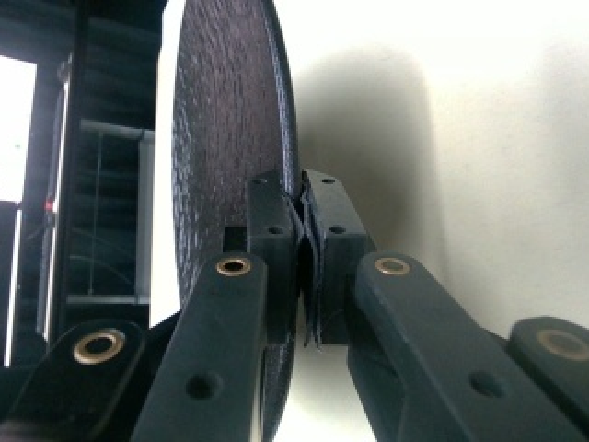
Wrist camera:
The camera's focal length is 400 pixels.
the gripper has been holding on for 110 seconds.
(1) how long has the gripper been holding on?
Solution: 110 seconds
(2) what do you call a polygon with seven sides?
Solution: a seven-sided polygon is called a heptagon.
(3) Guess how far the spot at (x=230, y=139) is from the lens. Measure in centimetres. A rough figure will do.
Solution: The range from the camera to the spot at (x=230, y=139) is 17 cm.
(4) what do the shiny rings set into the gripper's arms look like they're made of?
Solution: metal, probably brass
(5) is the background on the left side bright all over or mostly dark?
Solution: it's mostly dark, apart from a bright white patch near the left edge.
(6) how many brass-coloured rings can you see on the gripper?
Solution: four
